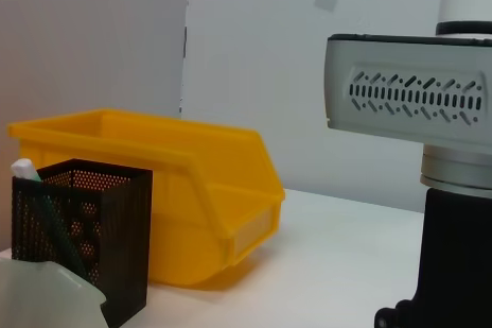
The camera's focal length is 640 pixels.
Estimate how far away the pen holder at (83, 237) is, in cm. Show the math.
Physical size ≈ 9.7 cm
Edge pixels: (11, 241), (149, 247)
Size in the image = sqrt((149 - 11)^2 + (247 - 241)^2) = 138 px
Distance from the camera = focal length * physical size / size in the image = 640 * 9.7 / 138 = 45.0 cm
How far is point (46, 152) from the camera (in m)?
0.56
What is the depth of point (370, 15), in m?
0.86
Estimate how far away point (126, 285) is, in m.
0.47
